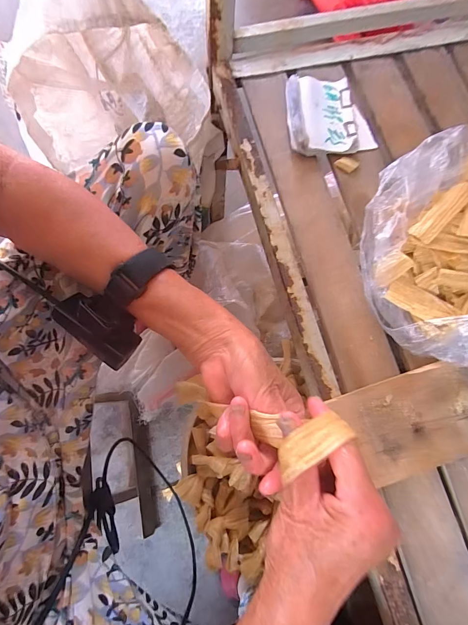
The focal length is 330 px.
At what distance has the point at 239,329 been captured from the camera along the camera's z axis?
0.829 ft

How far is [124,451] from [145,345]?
0.765 ft

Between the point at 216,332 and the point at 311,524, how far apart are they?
14.1 centimetres

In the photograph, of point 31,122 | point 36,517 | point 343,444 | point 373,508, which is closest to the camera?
point 373,508

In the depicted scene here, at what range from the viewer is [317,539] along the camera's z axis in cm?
17.5

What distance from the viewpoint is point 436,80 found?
0.468m

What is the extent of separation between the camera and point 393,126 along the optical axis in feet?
1.462

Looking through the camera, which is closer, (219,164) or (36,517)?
(36,517)

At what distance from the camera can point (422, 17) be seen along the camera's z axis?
0.487 metres

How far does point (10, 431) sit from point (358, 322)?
34.5 cm

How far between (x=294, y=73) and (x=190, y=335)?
38.5cm

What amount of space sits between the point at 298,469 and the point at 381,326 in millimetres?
210

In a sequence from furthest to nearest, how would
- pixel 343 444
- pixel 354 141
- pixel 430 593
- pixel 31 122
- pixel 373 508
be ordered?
pixel 354 141 > pixel 31 122 > pixel 430 593 > pixel 343 444 > pixel 373 508

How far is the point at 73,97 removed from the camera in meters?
0.382

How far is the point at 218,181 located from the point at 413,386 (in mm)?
536

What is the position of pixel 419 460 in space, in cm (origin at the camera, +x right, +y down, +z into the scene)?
(16.8, 13.5, 29.3)

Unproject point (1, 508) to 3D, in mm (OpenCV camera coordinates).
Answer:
(-162, 137, 209)

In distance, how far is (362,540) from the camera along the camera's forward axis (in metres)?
0.167

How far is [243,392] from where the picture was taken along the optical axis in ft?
0.763

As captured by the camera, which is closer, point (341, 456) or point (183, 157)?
point (341, 456)

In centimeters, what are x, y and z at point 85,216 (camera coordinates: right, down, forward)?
(-11.3, -7.1, 25.1)

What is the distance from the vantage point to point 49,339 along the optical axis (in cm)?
30.6
